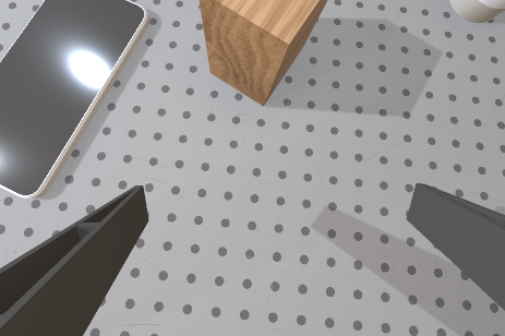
<question>Looking through the wrist camera, do I go up or down to face the block near (265, 9) head-on?</question>
<answer>up</answer>
<question>how much do we translate the arm in the plane at right angles to the fingers to target the phone near (48, 87)
(in millimeters) Count right and up as positive.</question>
<answer>-150, 40</answer>
<question>For the next grasp on the spot at (374, 195), shift left or shift right?</question>
<answer>right</answer>
<question>What's the along-axis gap between the gripper tips and the block near (265, 9)? (in millimeters)</question>
<answer>39</answer>
